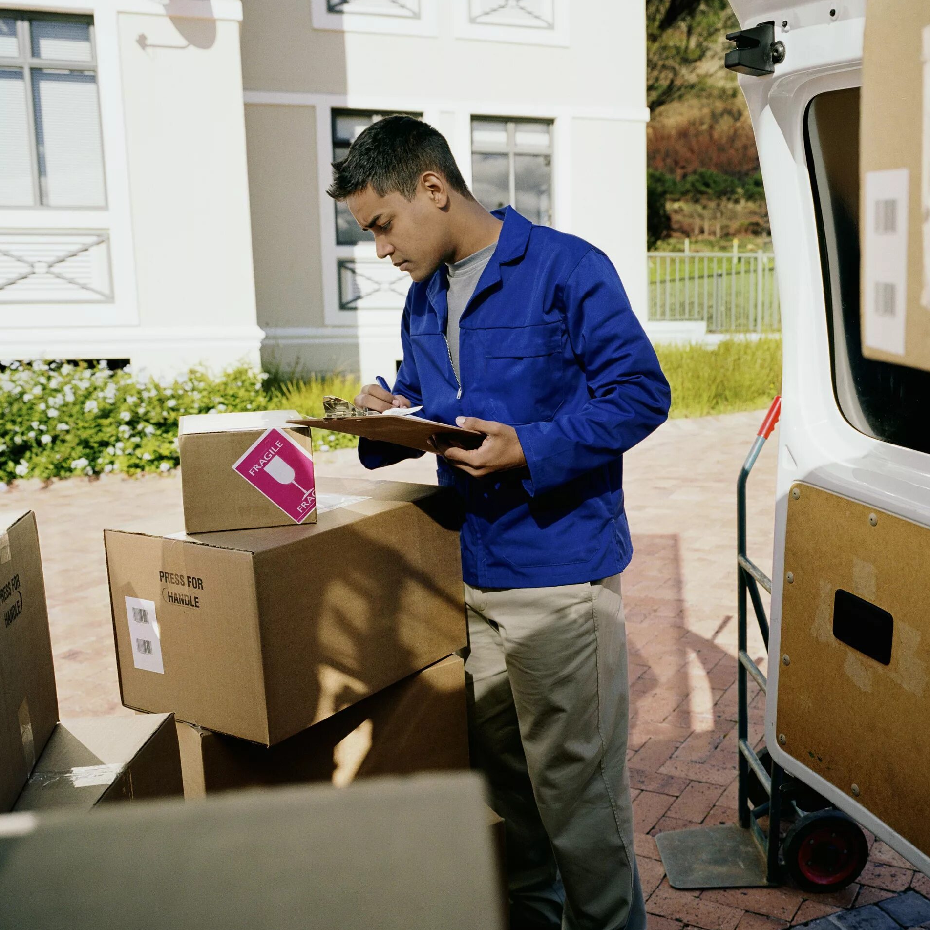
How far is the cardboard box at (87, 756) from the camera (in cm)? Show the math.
Opposite edges: (14, 804), (182, 794)
Physical size ≈ 34.1 cm
Apparent size = √((182 − 14)² + (804 − 794)²) = 168 px
Focal length ≈ 1040 px
Depth = focal length × physical size / apparent size = 1040 × 34.1 / 168 = 211.1 cm
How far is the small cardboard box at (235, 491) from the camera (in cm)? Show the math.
Opposite edges: (180, 468), (310, 468)
Physical size ≈ 28.2 cm
Apparent size = 310 − 180 = 130 px
Depth = focal length × physical size / apparent size = 1040 × 28.2 / 130 = 225.6 cm
